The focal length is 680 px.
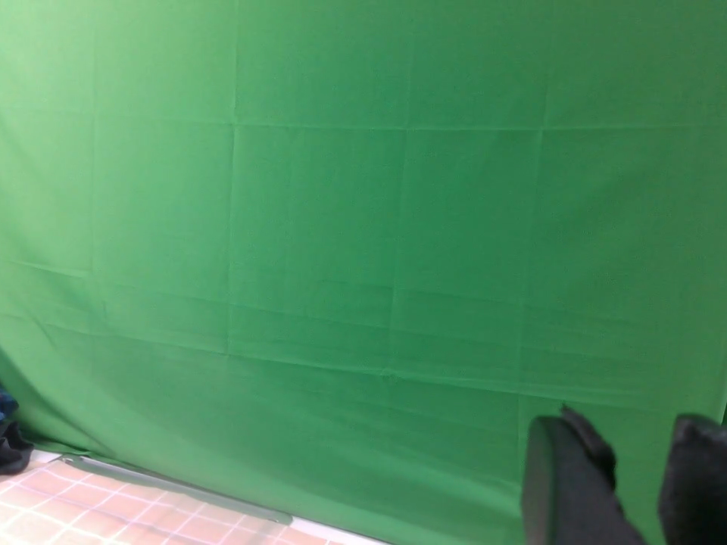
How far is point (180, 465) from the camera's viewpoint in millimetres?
747

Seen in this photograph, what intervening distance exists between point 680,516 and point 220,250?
1.997 feet

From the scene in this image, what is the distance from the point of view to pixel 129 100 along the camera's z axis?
2.270 feet

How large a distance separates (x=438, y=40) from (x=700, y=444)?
0.533 metres

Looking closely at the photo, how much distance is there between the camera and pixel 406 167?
2.033ft

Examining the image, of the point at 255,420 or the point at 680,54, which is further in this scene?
the point at 255,420

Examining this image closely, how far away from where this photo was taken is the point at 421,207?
2.040 ft

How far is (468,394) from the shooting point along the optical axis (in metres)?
0.638

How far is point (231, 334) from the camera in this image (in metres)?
0.703

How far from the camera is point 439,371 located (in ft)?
2.108

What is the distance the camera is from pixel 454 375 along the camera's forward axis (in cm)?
63.9

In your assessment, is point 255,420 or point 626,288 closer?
point 626,288

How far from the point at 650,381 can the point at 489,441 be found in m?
0.151

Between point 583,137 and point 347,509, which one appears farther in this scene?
point 347,509

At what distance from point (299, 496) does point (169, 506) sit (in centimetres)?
13.6

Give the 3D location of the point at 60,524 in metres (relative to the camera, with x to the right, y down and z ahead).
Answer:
(-0.291, 0.243, 0.658)

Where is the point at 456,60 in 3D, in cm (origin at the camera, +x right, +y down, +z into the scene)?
(7.9, -18.2, 59.2)

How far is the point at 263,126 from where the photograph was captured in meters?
0.654

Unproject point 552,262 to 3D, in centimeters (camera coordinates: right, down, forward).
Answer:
(16.3, -0.9, 59.5)

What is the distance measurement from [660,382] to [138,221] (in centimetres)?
52.2

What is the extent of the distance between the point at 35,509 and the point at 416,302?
0.430 metres
